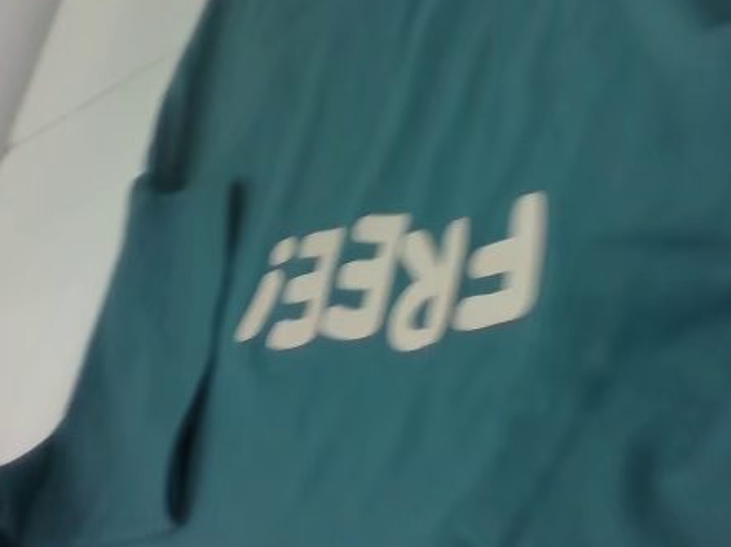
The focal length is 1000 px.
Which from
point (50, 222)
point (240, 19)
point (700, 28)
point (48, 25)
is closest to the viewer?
point (700, 28)

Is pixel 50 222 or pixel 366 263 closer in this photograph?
pixel 366 263

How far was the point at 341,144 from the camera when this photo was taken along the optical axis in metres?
0.463

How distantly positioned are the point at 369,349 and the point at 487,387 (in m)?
0.069

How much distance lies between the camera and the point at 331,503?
1.198ft

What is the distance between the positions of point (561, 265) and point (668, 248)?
0.134 feet

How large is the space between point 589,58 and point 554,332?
0.344ft

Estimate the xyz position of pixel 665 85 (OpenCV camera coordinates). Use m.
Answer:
(0.096, -0.060, 0.318)

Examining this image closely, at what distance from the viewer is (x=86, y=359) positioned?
558mm

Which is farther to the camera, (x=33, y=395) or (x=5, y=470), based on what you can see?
(x=33, y=395)

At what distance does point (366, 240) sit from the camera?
41.6 cm

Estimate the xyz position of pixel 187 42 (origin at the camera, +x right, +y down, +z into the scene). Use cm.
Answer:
(-11.3, -14.7, 63.8)

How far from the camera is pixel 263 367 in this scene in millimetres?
437

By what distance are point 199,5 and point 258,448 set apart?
38.4cm

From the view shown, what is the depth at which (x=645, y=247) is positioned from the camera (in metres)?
0.296

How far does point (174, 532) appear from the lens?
1.439 feet

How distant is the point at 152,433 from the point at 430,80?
21.0cm

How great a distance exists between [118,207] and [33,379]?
12.1 centimetres

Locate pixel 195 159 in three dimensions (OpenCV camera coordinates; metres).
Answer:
(-0.097, -0.066, 0.576)

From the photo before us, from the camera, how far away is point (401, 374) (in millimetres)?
364

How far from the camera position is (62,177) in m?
0.776

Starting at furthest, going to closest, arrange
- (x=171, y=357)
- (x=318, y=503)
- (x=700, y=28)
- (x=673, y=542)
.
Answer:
1. (x=171, y=357)
2. (x=318, y=503)
3. (x=700, y=28)
4. (x=673, y=542)

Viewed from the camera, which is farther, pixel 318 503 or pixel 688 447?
pixel 318 503
